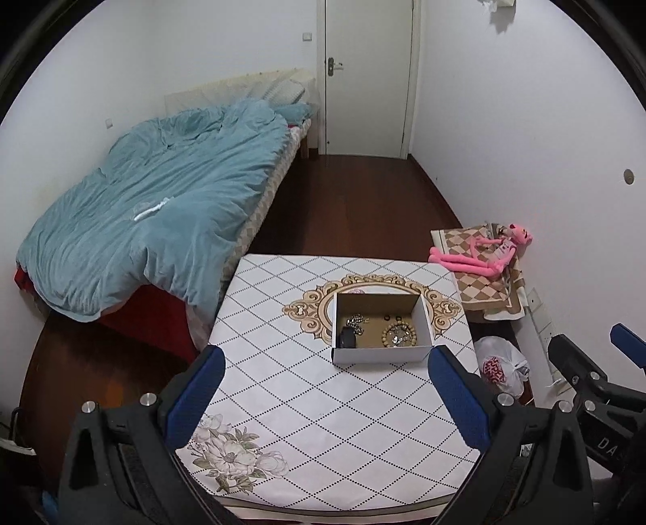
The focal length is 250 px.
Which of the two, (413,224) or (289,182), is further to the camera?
(289,182)

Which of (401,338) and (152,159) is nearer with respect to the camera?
(401,338)

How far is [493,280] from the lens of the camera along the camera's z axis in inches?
35.47

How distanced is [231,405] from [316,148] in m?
2.460

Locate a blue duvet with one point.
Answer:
(154, 218)

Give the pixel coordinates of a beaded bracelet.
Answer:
(399, 335)

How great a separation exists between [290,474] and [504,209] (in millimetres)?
1278

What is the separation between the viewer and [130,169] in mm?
1052

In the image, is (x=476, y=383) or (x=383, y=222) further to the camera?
(x=383, y=222)

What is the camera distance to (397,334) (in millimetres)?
487

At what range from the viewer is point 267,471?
0.304 meters

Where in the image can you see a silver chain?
(355,322)

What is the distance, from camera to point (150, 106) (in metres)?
1.583

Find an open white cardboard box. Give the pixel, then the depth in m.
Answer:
(380, 355), 0.417 m

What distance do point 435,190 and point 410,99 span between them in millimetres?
1013

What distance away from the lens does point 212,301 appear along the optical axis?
20.46 inches

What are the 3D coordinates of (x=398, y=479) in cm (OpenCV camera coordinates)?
(12.1, 33.8, 29.2)

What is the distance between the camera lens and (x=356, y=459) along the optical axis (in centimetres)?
32.3

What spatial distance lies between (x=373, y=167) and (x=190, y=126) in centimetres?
164.9

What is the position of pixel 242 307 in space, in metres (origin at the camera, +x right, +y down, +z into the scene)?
(-0.188, 0.074, 0.537)

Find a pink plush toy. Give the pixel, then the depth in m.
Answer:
(485, 255), 0.969 m

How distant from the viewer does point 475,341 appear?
902mm

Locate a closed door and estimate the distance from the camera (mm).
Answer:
(363, 77), 1716 mm
